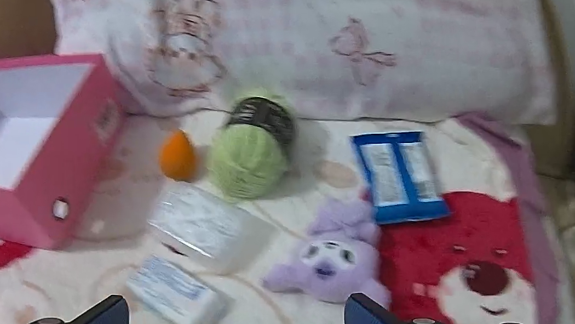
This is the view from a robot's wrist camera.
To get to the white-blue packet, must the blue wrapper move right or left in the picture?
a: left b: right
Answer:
a
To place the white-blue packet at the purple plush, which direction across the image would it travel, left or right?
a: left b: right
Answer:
b
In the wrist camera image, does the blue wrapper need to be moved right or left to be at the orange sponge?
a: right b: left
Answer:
b
